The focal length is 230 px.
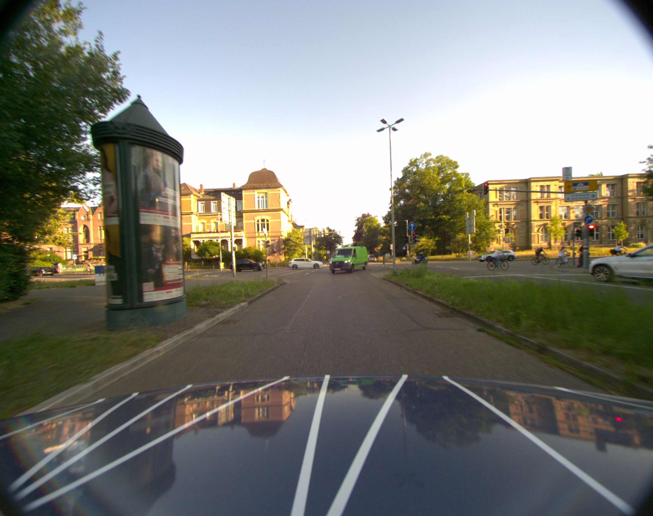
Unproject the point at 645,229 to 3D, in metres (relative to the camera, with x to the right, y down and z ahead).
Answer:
(66.45, -6.55, 48.01)

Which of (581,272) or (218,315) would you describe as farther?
(581,272)

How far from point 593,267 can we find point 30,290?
23248mm

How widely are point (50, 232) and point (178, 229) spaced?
22.2 meters

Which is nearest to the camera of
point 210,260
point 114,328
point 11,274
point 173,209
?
point 114,328

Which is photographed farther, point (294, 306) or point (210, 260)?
point (210, 260)

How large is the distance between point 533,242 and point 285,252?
51.7 m

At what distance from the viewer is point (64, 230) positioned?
19252 mm

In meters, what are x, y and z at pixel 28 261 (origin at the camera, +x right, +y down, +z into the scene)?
(-10.87, 0.05, 8.33)

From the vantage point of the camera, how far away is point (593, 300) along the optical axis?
4176mm

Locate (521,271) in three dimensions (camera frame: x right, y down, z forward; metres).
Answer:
(14.49, 0.83, 17.12)

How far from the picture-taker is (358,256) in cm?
2136

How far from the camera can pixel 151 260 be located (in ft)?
16.6

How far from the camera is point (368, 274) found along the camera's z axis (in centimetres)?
1855

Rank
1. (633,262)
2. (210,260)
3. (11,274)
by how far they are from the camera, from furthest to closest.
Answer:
1. (210,260)
2. (633,262)
3. (11,274)

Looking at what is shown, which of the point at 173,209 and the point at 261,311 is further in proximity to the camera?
the point at 261,311

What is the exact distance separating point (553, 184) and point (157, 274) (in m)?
68.7

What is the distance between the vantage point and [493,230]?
42.9 meters

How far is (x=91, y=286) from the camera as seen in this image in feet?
49.6

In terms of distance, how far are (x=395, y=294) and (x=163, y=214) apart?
27.1 ft

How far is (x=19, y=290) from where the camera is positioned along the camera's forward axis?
836 cm

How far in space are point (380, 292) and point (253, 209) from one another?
38.9 metres

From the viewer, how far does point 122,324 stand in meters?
4.80
